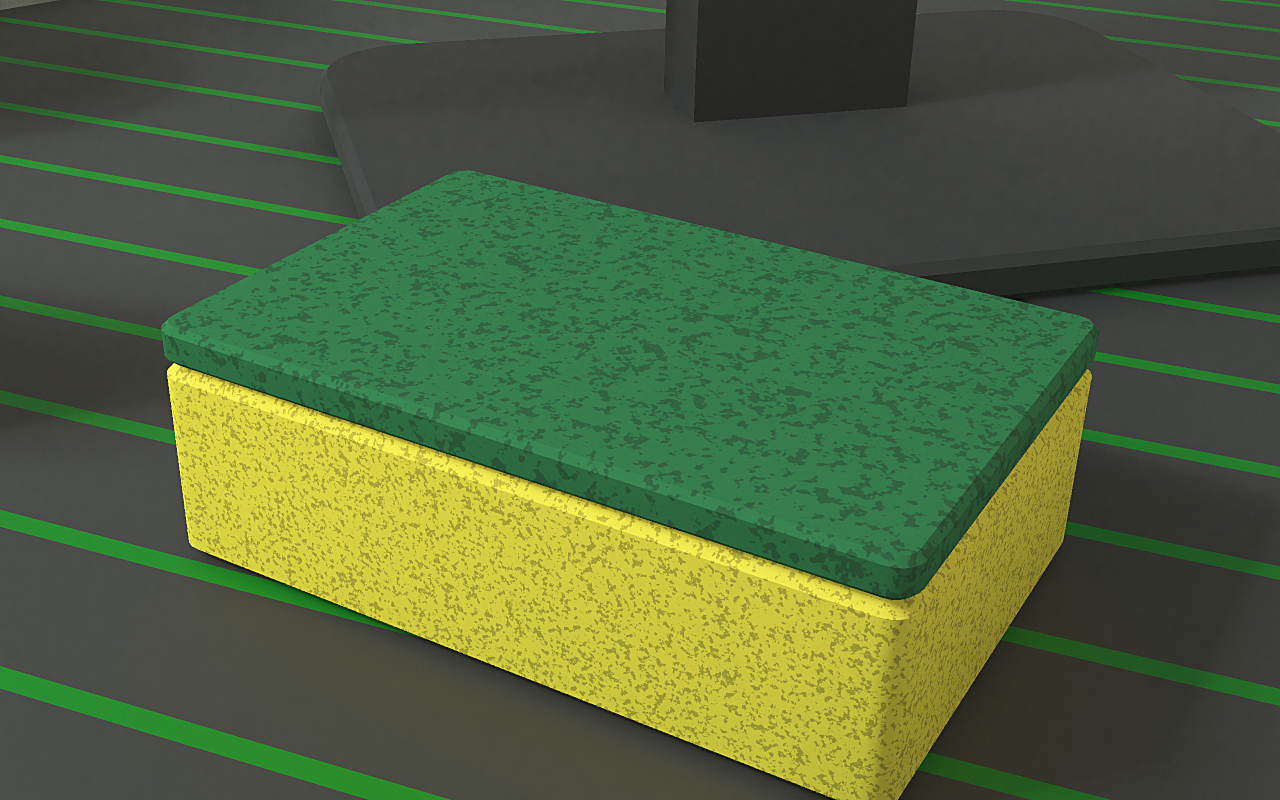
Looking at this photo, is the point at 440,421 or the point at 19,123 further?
the point at 19,123

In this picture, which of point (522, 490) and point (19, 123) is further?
point (19, 123)

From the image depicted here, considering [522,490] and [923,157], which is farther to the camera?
[923,157]

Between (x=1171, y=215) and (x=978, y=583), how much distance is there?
0.167 meters

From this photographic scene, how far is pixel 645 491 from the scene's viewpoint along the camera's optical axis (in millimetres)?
195

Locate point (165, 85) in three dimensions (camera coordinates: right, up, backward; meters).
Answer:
(-0.127, 0.084, -0.440)

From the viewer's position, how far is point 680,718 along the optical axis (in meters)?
0.208

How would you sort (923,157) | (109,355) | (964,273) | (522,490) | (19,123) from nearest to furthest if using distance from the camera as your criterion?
(522,490) < (109,355) < (964,273) < (923,157) < (19,123)

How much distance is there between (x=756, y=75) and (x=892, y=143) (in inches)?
1.44

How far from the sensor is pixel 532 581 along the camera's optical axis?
8.31 inches

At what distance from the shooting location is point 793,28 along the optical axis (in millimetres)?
388

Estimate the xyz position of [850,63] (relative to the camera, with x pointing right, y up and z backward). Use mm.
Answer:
(51, 81, -397)

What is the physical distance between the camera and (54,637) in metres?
0.228

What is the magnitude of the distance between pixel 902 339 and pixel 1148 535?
59 mm

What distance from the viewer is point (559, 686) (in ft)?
0.711

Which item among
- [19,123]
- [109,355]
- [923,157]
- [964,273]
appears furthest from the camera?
[19,123]

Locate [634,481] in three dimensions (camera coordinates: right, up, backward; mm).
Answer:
(-1, -10, -196)

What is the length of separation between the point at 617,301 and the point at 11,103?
0.827 ft

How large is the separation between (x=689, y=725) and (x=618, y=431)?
3.8cm

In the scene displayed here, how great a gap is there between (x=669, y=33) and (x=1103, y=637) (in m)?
0.218

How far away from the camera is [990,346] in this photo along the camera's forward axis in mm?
228

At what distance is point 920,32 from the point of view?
1.522ft

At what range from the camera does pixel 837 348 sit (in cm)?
22.6
